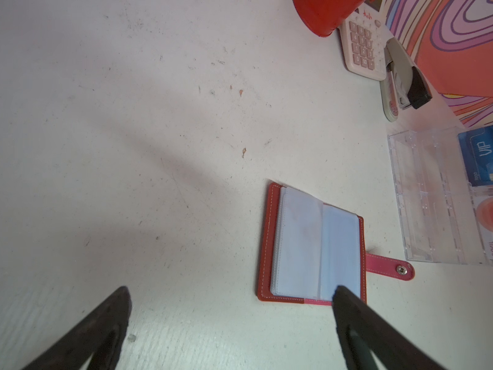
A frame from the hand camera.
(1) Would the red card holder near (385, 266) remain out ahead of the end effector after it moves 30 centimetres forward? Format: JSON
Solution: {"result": false}
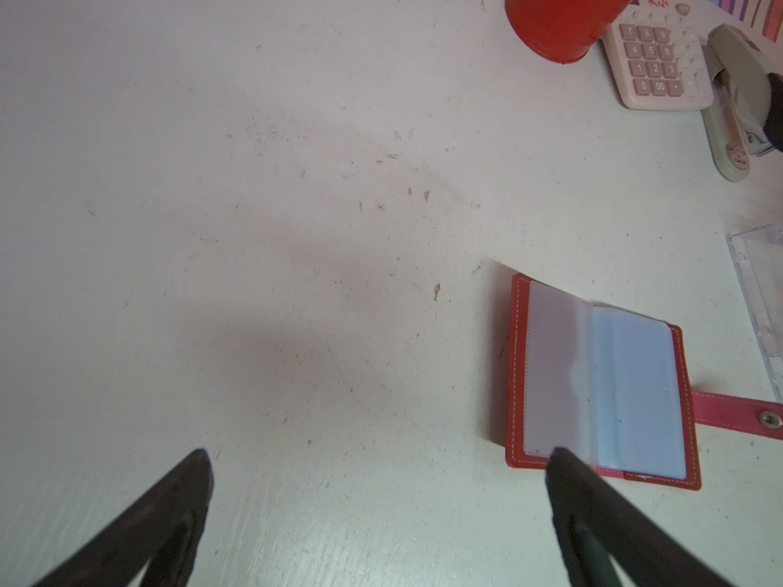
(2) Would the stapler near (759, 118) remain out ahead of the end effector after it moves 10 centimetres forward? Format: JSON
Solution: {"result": true}
